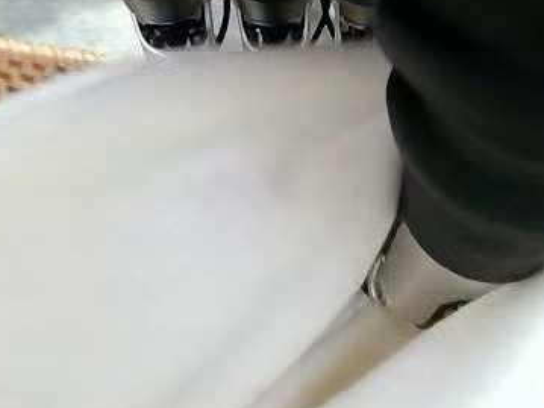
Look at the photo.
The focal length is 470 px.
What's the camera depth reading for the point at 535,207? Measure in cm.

6.0

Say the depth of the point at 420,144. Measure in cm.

6.8

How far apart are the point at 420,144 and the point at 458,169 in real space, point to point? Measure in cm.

0.7

